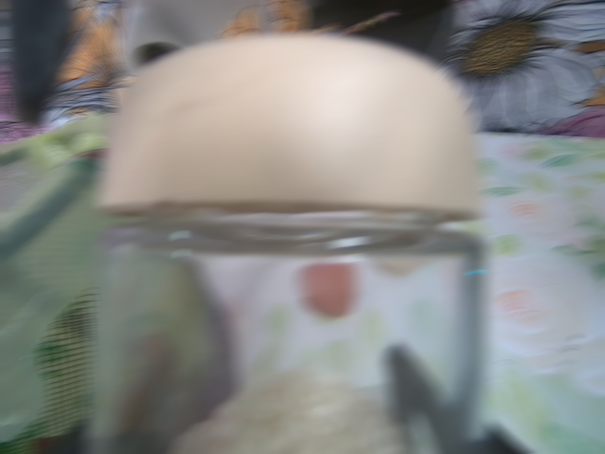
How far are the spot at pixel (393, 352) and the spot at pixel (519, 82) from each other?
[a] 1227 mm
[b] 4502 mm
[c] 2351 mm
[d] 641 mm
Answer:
[d] 641 mm
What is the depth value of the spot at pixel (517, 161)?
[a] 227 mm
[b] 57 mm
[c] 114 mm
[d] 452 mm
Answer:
[d] 452 mm
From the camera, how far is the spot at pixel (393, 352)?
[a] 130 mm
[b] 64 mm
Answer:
[b] 64 mm
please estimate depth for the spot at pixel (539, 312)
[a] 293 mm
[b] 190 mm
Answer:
[a] 293 mm
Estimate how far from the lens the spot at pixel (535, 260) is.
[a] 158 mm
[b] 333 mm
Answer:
[b] 333 mm
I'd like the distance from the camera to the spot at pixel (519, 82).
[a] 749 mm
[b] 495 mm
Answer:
[b] 495 mm
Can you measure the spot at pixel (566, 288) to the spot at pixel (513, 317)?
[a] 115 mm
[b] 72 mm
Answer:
[b] 72 mm
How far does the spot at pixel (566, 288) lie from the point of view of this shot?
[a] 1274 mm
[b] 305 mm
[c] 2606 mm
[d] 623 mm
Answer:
[b] 305 mm
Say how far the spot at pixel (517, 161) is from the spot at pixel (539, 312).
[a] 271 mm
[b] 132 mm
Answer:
[a] 271 mm
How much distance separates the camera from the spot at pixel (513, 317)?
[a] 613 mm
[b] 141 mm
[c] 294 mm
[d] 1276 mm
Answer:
[c] 294 mm
